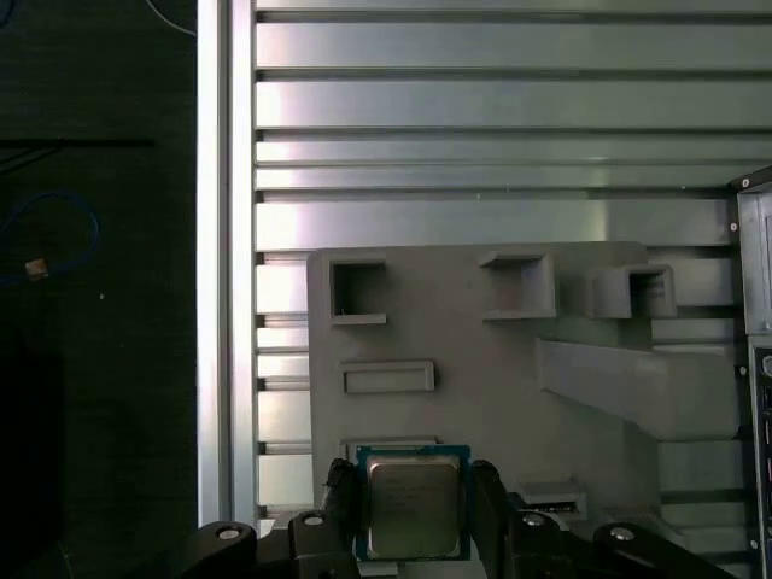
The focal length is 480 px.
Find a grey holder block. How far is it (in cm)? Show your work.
Pixel: (623, 292)
Edges: (586, 291), (673, 291)
Size in pixels = 673 - 586 = 87 px
Real size ~ 4.9 cm
Depth = focal length * real size / size in pixels = 480 * 4.9 / 87 = 27.0 cm
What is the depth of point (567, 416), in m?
0.298
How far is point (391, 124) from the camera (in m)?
0.310
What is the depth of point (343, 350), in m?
0.295
